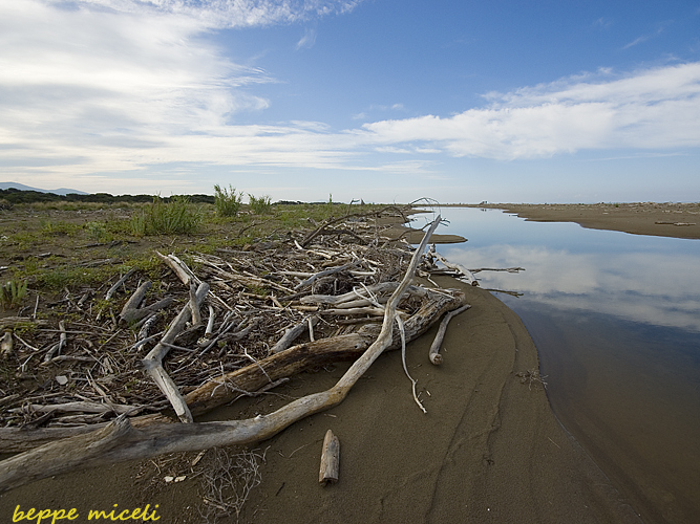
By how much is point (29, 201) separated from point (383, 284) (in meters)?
23.9

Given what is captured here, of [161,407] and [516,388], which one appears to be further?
[516,388]

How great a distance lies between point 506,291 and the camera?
8328 mm

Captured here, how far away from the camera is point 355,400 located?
375 cm

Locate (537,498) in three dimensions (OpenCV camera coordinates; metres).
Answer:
(1.39, 1.75, 2.65)

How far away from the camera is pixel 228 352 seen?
161 inches

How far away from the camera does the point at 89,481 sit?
2.70 metres

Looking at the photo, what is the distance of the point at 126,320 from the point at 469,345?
453cm

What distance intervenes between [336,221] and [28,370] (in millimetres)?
5869

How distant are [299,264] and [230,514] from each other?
190 inches

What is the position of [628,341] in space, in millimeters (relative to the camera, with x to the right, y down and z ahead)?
(4238, 1208, 5417)

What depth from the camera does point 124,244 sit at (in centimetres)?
783

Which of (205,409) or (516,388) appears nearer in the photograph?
(205,409)

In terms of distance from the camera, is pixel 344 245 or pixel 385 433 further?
pixel 344 245

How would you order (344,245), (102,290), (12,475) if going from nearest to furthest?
(12,475), (102,290), (344,245)

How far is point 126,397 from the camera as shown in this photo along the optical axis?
3.32m

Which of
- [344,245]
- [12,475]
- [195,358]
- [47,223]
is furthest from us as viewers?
[47,223]

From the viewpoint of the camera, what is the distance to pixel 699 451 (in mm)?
3146

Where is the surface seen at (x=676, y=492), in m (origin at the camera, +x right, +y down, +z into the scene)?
(2.51, 1.77, 2.73)

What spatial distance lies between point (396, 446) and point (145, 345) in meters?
2.86

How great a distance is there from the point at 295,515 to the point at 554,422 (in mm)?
2637

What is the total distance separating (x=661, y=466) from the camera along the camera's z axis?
2.98m

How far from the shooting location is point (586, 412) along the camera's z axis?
3746mm
